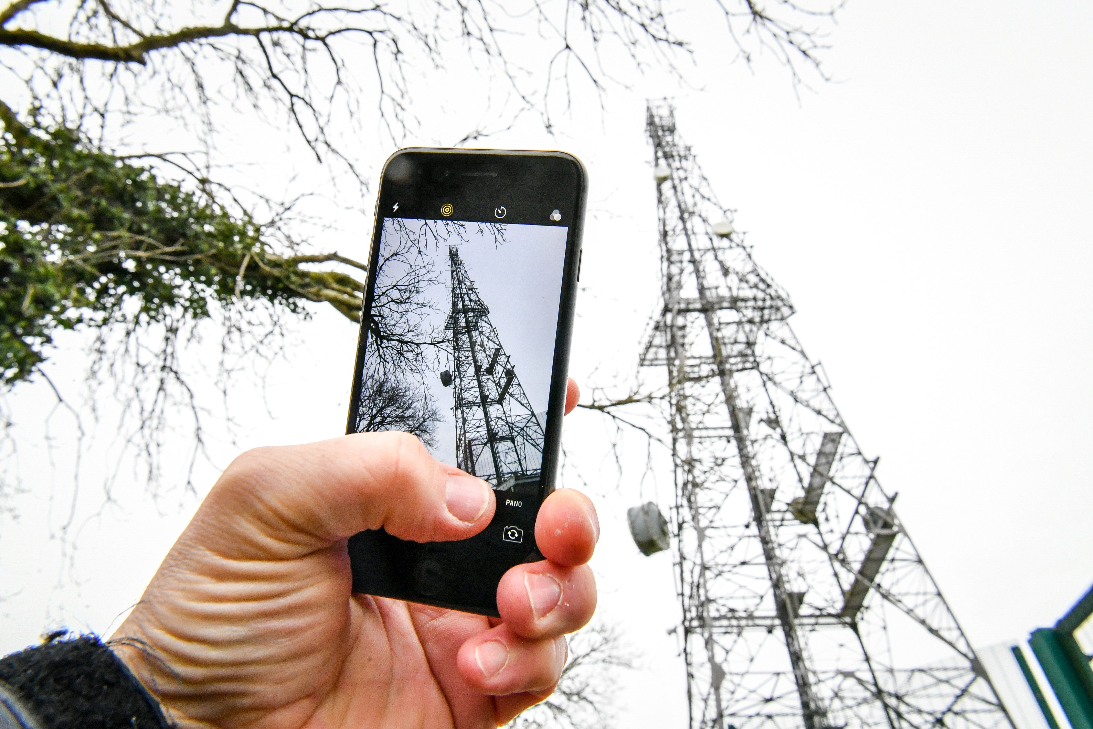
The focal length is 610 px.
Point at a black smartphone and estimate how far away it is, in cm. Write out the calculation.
Position in the image: (468, 349)
Endpoints: (448, 604), (488, 152)
Size in pixels = √((488 - 448)² + (604 - 152)²) = 454 px
Actual size ≈ 13.6 cm
Depth = focal length × actual size / size in pixels = 610 × 13.6 / 454 = 18.3 cm
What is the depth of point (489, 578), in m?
0.158
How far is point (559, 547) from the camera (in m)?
0.154
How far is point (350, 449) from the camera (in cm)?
14.6
